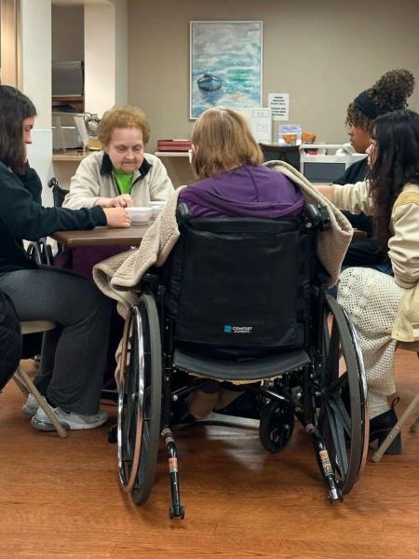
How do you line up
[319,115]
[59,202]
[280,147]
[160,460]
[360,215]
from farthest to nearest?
[319,115], [280,147], [59,202], [360,215], [160,460]

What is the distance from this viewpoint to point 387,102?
125 inches

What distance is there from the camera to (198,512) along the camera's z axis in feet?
6.78

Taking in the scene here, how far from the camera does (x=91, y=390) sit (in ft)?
8.73

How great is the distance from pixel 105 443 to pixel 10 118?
3.66 feet

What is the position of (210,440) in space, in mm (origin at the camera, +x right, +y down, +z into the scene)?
(5, 546, 2623)

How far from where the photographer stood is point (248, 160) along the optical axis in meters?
2.16

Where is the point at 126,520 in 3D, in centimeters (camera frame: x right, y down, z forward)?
(-22, 63, 202)

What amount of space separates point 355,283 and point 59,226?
954 mm

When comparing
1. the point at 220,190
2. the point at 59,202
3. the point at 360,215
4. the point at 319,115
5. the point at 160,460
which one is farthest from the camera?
the point at 319,115

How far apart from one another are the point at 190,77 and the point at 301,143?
1.23 metres

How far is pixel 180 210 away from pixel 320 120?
544 cm

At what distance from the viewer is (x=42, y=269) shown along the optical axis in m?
2.59

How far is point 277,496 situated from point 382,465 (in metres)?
0.43

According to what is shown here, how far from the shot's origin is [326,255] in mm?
2180

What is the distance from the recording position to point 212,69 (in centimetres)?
716

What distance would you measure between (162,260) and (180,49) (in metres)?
5.52

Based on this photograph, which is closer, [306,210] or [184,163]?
[306,210]

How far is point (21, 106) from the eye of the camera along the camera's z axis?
2.56m

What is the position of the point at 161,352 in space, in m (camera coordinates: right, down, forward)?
(-0.13, 0.19, 2.02)

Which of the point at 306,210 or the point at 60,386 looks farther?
the point at 60,386

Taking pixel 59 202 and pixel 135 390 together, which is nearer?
pixel 135 390

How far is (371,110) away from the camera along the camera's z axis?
316 cm
